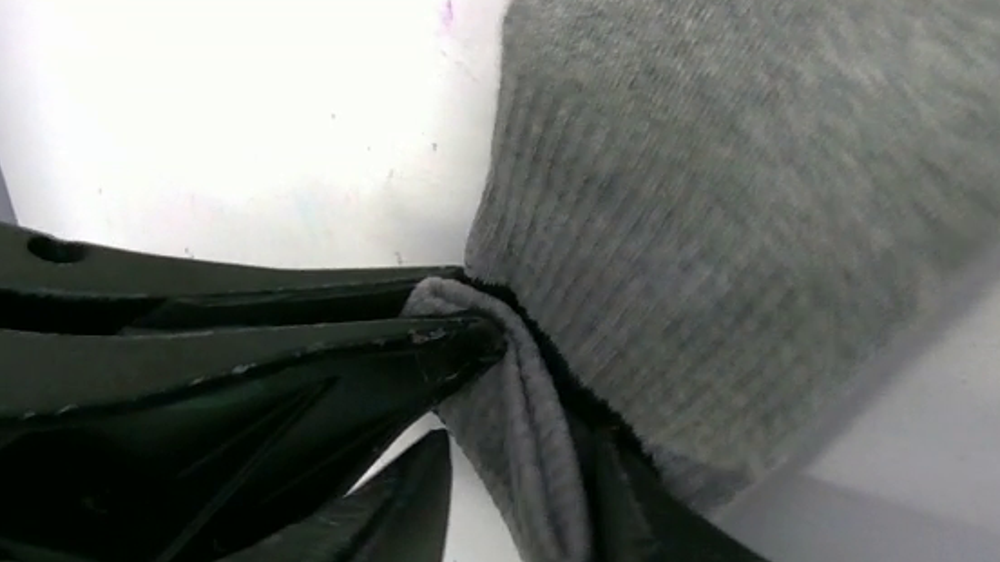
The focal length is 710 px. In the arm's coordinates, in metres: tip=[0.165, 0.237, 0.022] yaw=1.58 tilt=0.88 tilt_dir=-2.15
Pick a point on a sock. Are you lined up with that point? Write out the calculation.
Sock: at (769, 165)
Where the gripper would land if lowered vertically: (522, 449)
Error right in the picture ≈ 0.040 m
Error up in the picture ≈ 0.061 m
Picture right, in the arm's axes = (cos(yaw), sin(yaw)) = (cos(1.58), sin(1.58)) = (-0.009, 1.000)
Picture up, in the arm's axes = (-sin(yaw), cos(yaw)) = (-1.000, -0.009)
Move = error right × picture right + error up × picture up = 0.040 × (-0.009, 1.000) + 0.061 × (-1.000, -0.009) = (-0.061, 0.039) m
New position = tip + move = (0.165, 0.237) + (-0.061, 0.039) = (0.104, 0.276) m
Length of the move = √((-0.061)² + 0.039²) = 0.072 m
Lined up (within 0.02 m)? 0.072 ≥ 0.02, so no
